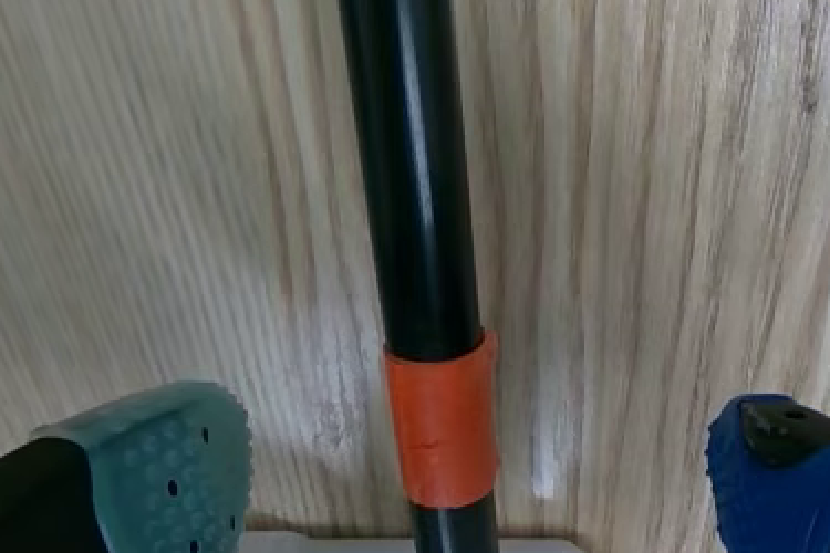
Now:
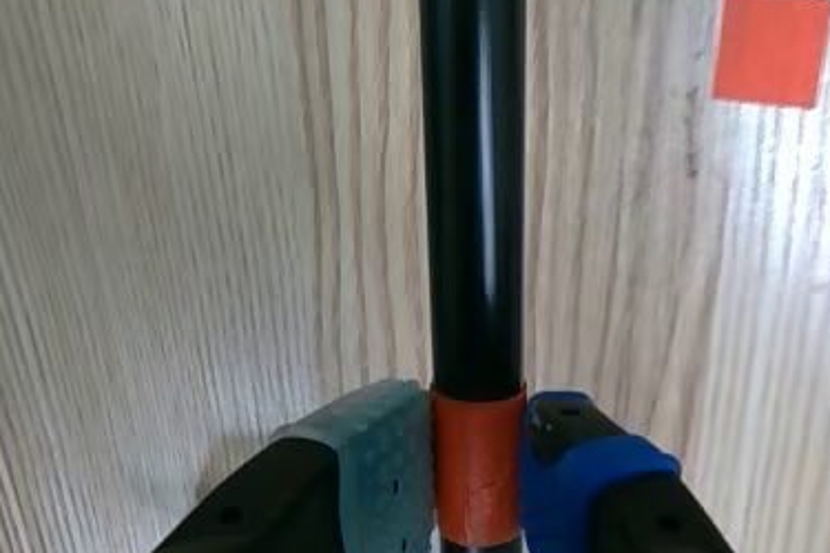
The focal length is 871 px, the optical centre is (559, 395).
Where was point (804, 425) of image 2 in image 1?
out of view
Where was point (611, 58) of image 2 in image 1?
out of view
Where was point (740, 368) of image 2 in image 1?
out of view
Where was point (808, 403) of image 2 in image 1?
out of view
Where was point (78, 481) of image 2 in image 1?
hidden
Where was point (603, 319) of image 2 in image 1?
[675, 309]
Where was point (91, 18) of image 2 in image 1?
out of view
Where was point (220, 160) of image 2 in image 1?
[133, 108]
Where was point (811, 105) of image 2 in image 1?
out of view
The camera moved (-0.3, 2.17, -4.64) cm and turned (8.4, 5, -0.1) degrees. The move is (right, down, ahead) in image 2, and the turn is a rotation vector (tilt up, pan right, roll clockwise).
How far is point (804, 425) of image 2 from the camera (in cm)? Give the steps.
Match in image 1: out of view, so can't triangulate
Depth by eye ≈ 19.0 cm
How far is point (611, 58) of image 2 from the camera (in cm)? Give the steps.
Match in image 1: out of view, so can't triangulate
Depth by eye ≈ 15.4 cm
